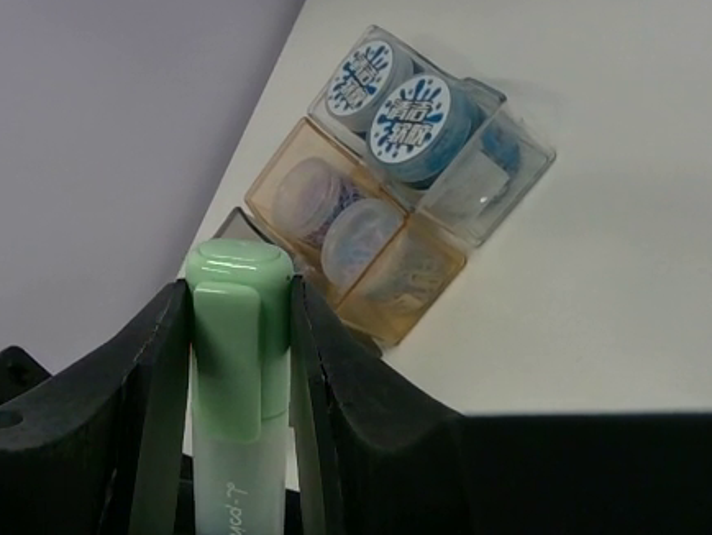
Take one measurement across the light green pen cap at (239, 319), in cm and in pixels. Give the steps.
Actual span ≈ 4.6 cm
Edges: (239, 242), (239, 440)
Span in pixels = 440 − 242 = 198 px
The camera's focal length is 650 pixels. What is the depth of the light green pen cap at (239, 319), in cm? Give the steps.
Depth = focal length × actual span ÷ span in pixels = 650 × 4.6 ÷ 198 = 15.1 cm
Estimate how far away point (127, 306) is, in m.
0.674
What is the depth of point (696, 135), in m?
0.316
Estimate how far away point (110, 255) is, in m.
0.657
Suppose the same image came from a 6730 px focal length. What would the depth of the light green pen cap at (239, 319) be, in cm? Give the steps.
Depth = focal length × actual span ÷ span in pixels = 6730 × 4.6 ÷ 198 = 156.4 cm
